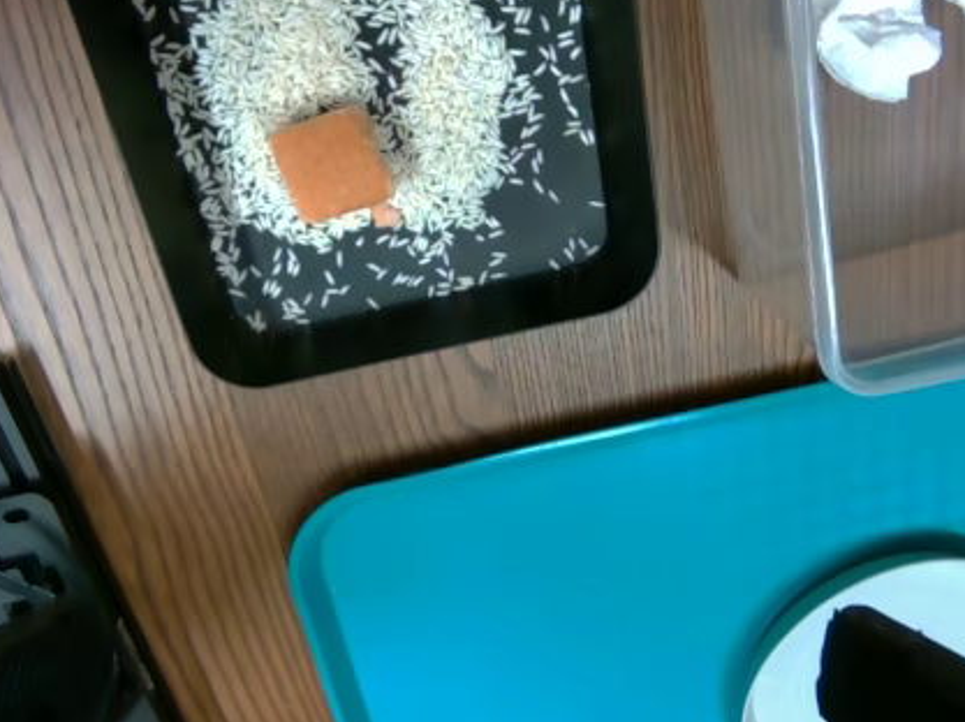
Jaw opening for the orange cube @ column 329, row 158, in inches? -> 1.4 in
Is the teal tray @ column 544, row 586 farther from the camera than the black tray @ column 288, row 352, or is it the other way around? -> the teal tray
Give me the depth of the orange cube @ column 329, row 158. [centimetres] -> 28.1 cm
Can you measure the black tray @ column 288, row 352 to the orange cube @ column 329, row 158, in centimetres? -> 8.8 cm
